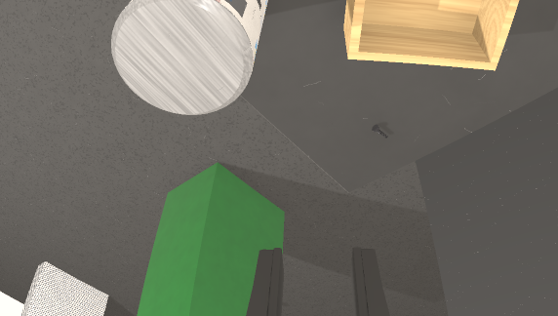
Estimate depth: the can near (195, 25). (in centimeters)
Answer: Approx. 17.2 centimeters
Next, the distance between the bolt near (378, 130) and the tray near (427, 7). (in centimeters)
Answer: Approx. 12.2 centimeters
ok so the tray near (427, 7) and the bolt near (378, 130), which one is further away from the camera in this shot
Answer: The bolt
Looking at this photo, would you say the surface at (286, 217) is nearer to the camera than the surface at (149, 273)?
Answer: No
